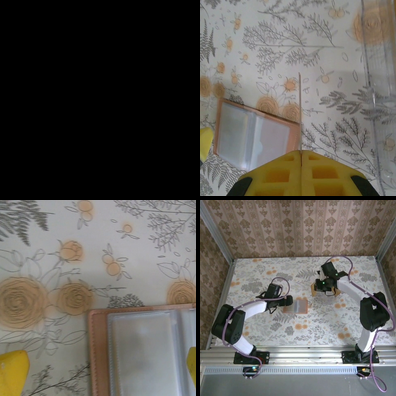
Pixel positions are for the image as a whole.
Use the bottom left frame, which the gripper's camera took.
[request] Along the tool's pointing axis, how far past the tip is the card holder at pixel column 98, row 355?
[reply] 0.024 m.
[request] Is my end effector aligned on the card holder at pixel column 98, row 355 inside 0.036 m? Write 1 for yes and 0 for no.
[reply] 1
